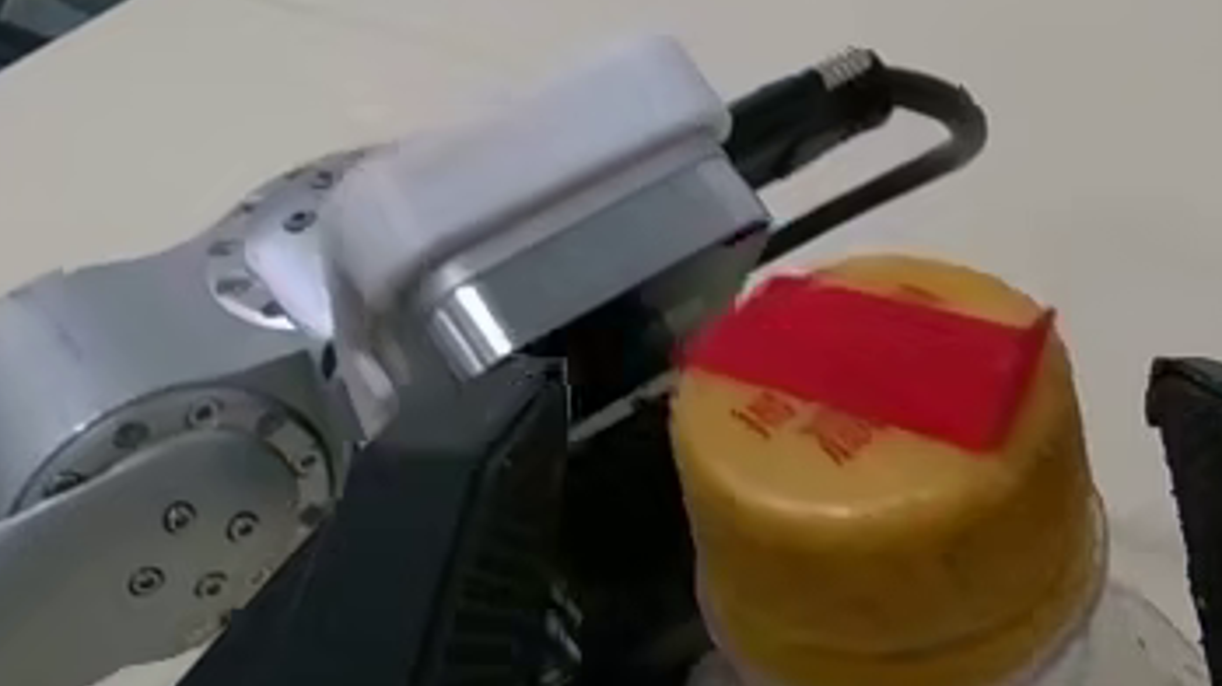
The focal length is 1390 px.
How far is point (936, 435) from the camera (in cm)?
8.6
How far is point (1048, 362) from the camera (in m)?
0.090
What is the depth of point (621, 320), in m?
0.148
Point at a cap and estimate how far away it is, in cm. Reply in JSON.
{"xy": [887, 568], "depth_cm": 8.4}
